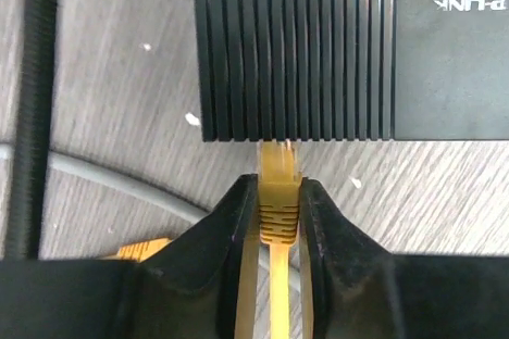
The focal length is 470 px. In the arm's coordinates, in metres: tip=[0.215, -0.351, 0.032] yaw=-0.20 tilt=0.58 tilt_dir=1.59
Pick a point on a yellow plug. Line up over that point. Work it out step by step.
Yellow plug: pixel (280, 177)
Spot straight below the gripper: (274, 188)
Error right in the picture ≈ 0.004 m
Error up in the picture ≈ 0.008 m
Picture right, in the arm's axes = (cos(yaw), sin(yaw)) = (cos(-0.20), sin(-0.20)) = (0.980, -0.199)
Picture up, in the arm's axes = (-sin(yaw), cos(yaw)) = (0.199, 0.980)
Move = error right * picture right + error up * picture up = 0.004 * (0.980, -0.199) + 0.008 * (0.199, 0.980) = (0.006, 0.007) m
Goal = tip + move = (0.215, -0.351) + (0.006, 0.007) = (0.221, -0.344) m
Length of the move = sqrt(0.006^2 + 0.007^2) = 0.009 m
Lined up before the move (within 0.02 m)? 0.009 < 0.02, so yes
